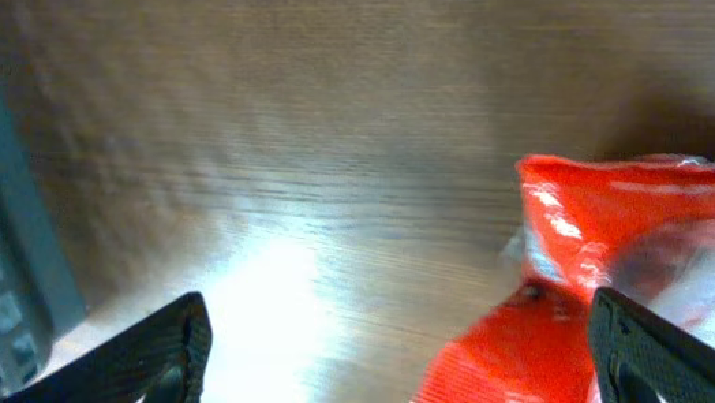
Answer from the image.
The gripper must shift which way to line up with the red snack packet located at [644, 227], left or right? Right.
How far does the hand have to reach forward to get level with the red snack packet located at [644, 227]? 0.037 metres.
